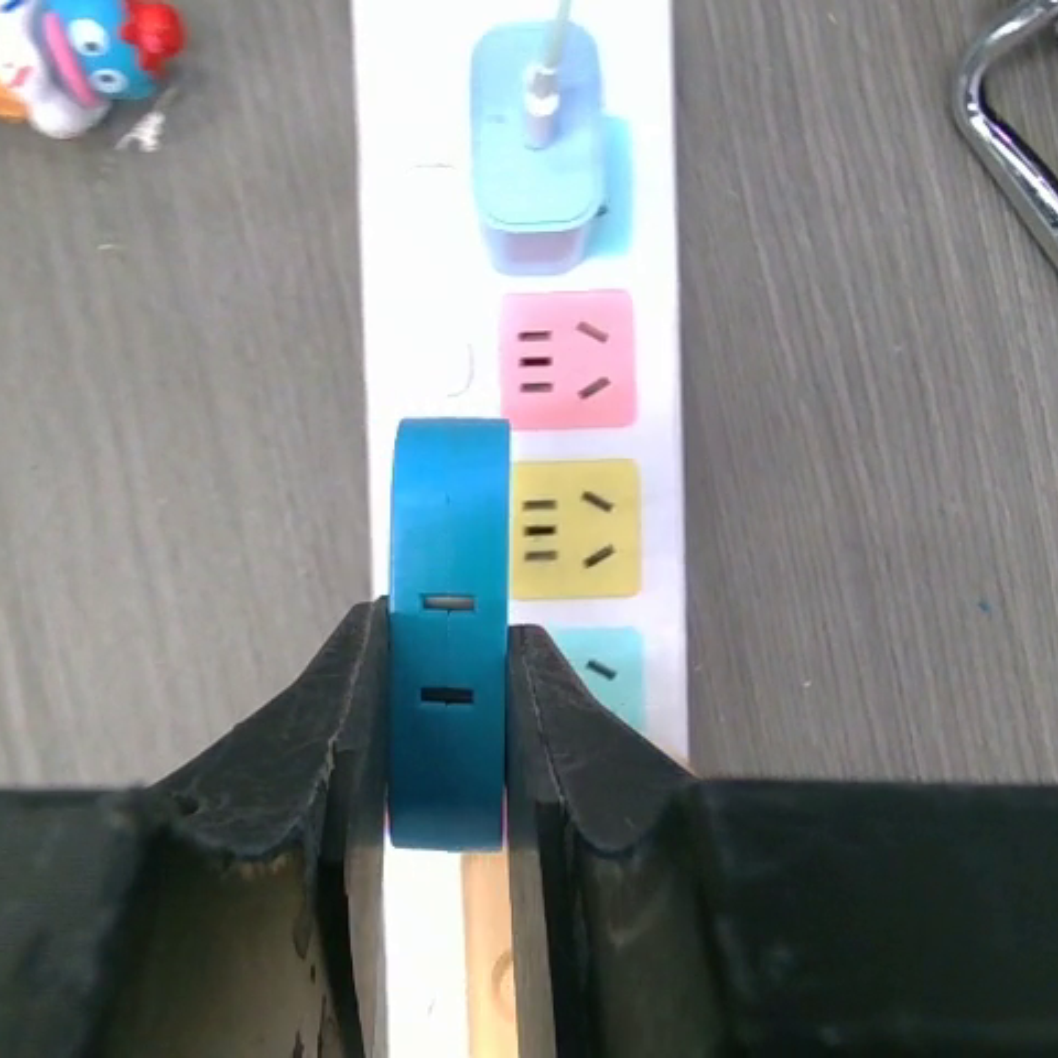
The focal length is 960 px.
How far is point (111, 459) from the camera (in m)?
0.269
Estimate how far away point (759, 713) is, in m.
0.267
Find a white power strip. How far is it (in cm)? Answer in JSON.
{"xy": [538, 351], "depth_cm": 23.4}
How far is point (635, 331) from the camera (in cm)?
23.4
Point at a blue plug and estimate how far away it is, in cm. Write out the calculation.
Position in the image: (538, 186)
Edge pixels: (473, 150), (605, 145)
Size in pixels = sqrt((605 - 473)^2 + (150 - 145)^2) = 132 px
True size: about 2.7 cm
Depth = focal length * true size / size in pixels = 960 * 2.7 / 132 = 19.6 cm
